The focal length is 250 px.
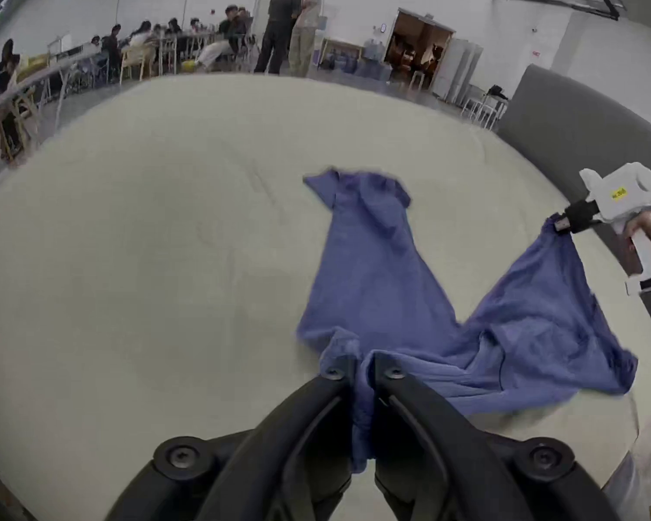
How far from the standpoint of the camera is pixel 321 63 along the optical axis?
468.1 cm

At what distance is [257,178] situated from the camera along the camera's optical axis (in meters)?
0.360

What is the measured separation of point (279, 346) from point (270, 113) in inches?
23.38

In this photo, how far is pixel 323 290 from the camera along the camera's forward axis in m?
0.248

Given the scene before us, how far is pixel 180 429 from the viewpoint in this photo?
148mm

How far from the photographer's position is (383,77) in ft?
15.271

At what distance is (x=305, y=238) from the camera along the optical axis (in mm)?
294

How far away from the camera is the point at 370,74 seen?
466.1cm

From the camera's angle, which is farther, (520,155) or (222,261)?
(520,155)

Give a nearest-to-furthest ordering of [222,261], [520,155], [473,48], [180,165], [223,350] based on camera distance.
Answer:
[223,350] < [222,261] < [180,165] < [520,155] < [473,48]

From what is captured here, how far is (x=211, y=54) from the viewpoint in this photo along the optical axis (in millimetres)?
2877

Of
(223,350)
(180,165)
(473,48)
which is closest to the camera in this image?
(223,350)

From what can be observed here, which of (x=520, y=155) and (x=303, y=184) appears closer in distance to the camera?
(x=303, y=184)

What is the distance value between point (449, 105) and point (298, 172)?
6.468 metres

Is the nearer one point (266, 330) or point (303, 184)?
point (266, 330)

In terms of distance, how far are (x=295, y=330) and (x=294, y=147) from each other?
364 millimetres

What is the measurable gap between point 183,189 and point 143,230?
90 millimetres

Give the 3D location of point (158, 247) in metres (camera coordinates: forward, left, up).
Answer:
(0.252, 0.197, 0.013)

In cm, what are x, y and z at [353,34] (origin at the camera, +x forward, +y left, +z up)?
(437.9, -46.3, 556.3)

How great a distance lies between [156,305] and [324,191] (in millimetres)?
267

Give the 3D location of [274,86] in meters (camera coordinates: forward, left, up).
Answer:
(0.804, 0.222, 0.674)

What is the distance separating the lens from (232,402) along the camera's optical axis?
0.562 ft

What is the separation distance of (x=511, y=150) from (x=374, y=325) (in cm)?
125.3
